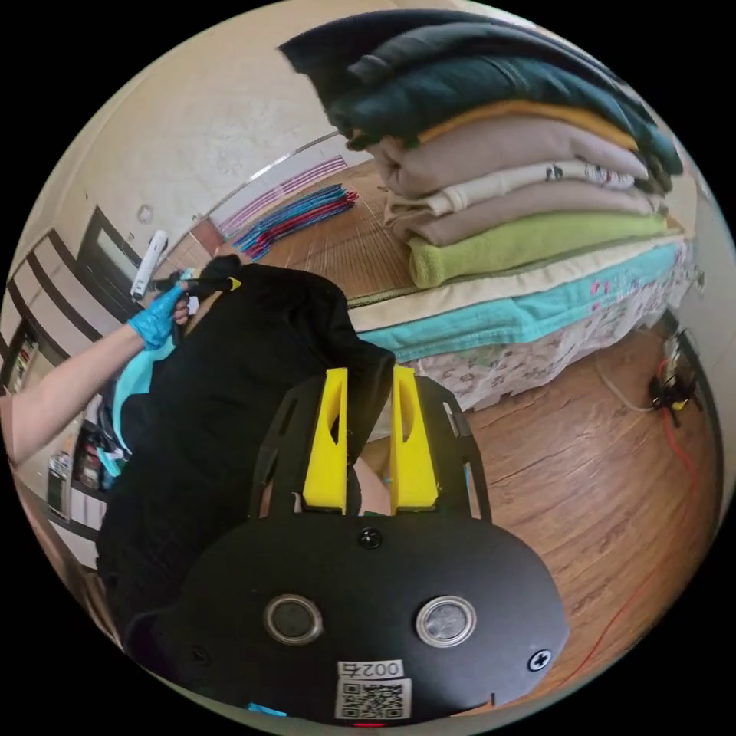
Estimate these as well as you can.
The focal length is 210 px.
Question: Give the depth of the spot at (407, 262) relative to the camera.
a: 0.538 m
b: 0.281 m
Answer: b

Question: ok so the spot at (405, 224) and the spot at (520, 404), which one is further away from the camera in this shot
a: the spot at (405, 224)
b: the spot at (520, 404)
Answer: b

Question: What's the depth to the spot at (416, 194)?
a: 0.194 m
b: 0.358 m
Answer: a

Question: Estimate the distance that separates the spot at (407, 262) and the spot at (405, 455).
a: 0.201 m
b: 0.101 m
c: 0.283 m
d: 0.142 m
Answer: c

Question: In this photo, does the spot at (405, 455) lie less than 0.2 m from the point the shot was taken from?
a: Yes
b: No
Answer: a

